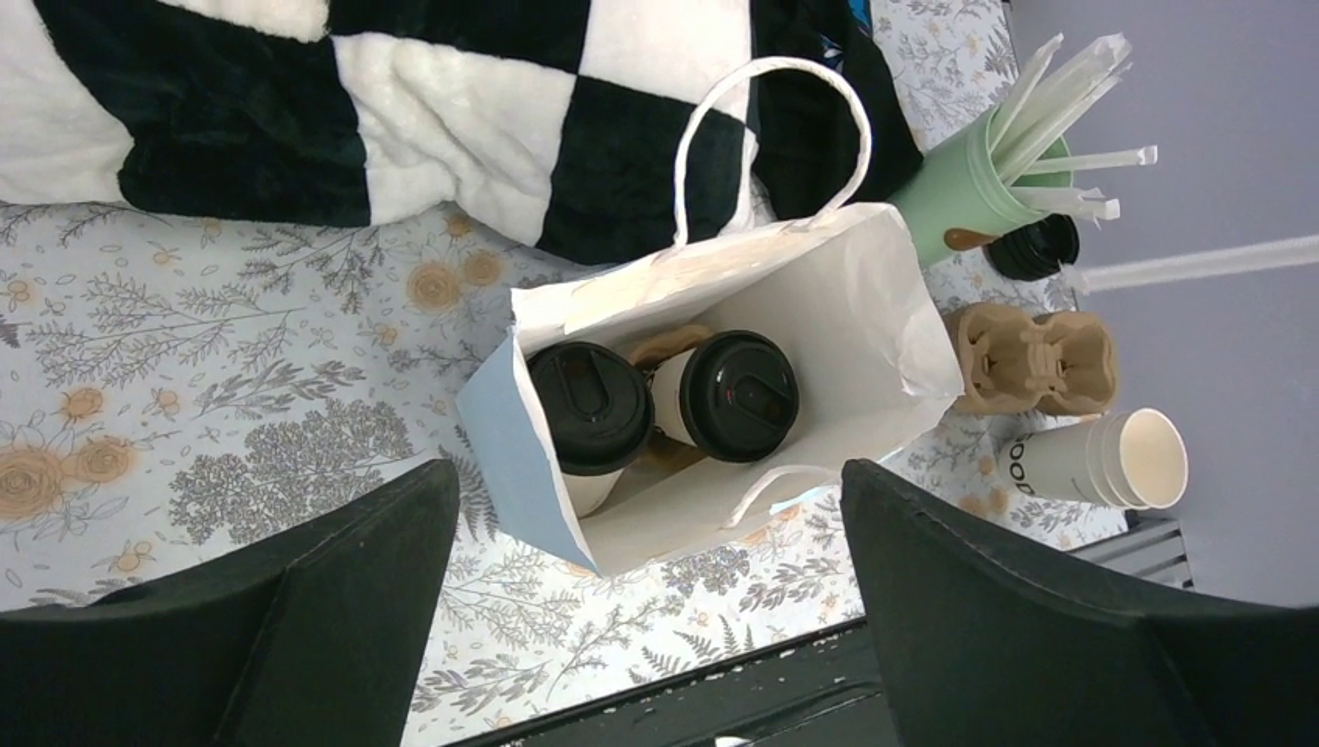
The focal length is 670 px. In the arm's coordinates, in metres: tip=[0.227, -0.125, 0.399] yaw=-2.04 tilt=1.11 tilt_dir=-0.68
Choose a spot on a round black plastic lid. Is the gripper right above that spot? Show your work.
Round black plastic lid: pixel (739, 400)
Where the gripper would land: (461, 498)
Error right in the image ≈ 0.157 m
Error up in the image ≈ 0.062 m
Image right, in the arm's axes = (cos(yaw), sin(yaw)) = (cos(-2.04), sin(-2.04)) = (-0.452, -0.892)
Image up, in the arm's axes = (-sin(yaw), cos(yaw)) = (0.892, -0.452)
Move = error right * image right + error up * image up = 0.157 * (-0.452, -0.892) + 0.062 * (0.892, -0.452) = (-0.016, -0.168) m
Target = tip + move = (0.227, -0.125) + (-0.016, -0.168) = (0.211, -0.293) m
Distance to move = sqrt((-0.016)^2 + (-0.168)^2) = 0.169 m
Lined up (within 0.02 m)? 0.169 >= 0.02, so no
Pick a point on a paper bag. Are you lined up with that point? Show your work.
Paper bag: pixel (812, 280)
Where the gripper would land: (461, 498)
Error right in the image ≈ 0.186 m
Error up in the image ≈ 0.133 m
Image right, in the arm's axes = (cos(yaw), sin(yaw)) = (cos(-2.04), sin(-2.04)) = (-0.452, -0.892)
Image up, in the arm's axes = (-sin(yaw), cos(yaw)) = (0.892, -0.452)
Move = error right * image right + error up * image up = 0.186 * (-0.452, -0.892) + 0.133 * (0.892, -0.452) = (0.035, -0.226) m
Target = tip + move = (0.227, -0.125) + (0.035, -0.226) = (0.262, -0.351) m
Distance to move = sqrt(0.035^2 + (-0.226)^2) = 0.229 m
Lined up (within 0.02 m)? 0.229 >= 0.02, so no
